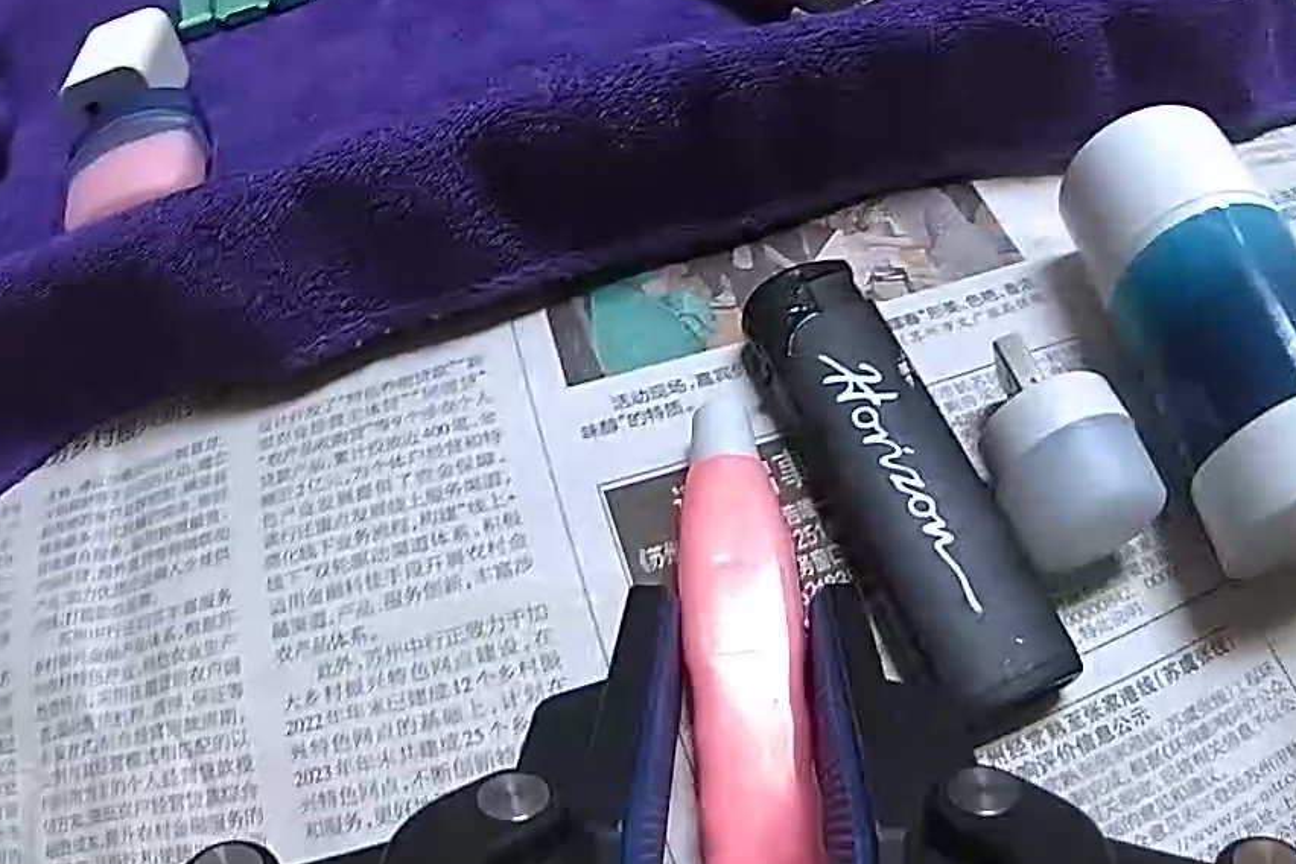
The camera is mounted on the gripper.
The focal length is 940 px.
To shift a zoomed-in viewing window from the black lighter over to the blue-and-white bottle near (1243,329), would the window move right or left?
right

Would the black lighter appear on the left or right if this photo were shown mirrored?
left

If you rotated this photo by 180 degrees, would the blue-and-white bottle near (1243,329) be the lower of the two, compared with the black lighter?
yes

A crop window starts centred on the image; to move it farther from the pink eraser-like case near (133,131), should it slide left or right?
right

